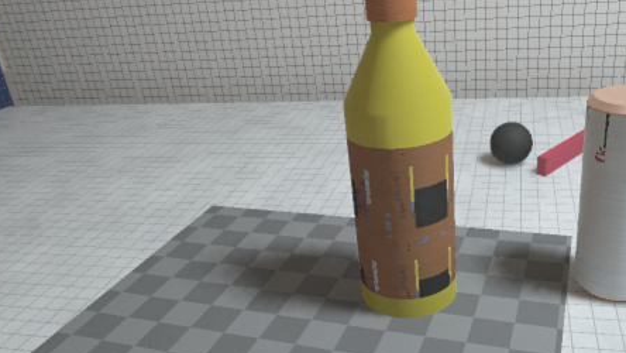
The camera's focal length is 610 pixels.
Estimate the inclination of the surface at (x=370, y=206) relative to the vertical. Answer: 0°
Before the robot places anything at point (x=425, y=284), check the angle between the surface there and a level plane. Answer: 90°
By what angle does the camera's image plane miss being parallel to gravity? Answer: 23°
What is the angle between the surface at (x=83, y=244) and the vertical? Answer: 90°
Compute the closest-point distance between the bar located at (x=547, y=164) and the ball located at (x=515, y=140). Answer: 0.016 m
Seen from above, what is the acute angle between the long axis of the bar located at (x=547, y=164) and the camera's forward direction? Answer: 52°
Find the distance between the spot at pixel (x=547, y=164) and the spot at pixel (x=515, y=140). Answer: 0.039 m
